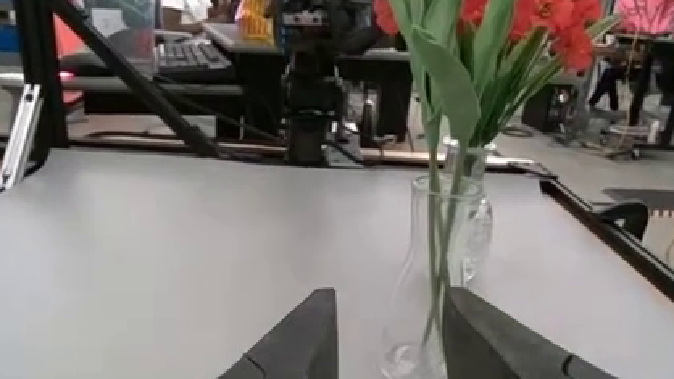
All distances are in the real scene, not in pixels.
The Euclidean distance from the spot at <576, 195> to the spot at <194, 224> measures 0.527 m.
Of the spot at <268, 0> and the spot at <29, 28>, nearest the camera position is the spot at <29, 28>.
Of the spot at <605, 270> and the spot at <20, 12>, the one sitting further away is the spot at <20, 12>.
